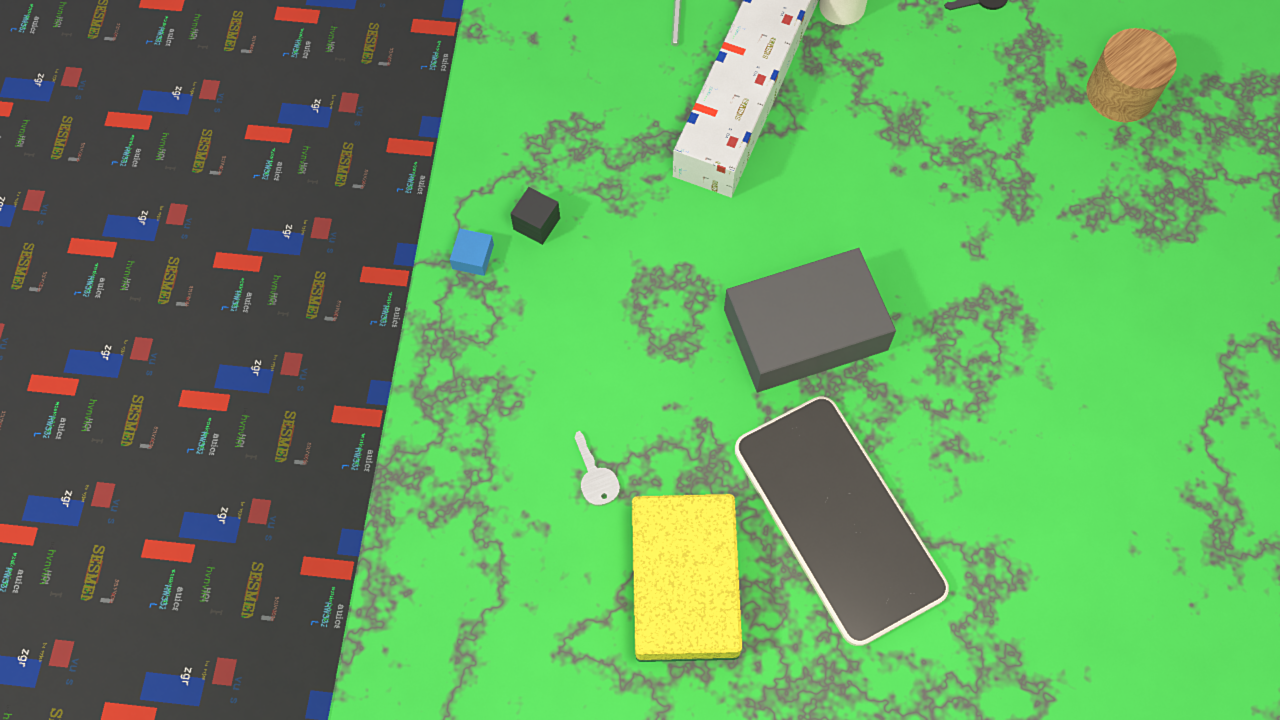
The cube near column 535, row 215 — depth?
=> about 97.5 centimetres
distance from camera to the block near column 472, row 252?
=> about 97.5 centimetres
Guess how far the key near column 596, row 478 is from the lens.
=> about 92.5 centimetres
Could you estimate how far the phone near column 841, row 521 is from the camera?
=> about 90.8 centimetres
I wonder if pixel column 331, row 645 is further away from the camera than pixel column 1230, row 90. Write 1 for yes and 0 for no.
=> 1
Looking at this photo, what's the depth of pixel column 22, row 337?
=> about 173.4 centimetres
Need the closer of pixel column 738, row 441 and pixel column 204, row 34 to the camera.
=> pixel column 738, row 441
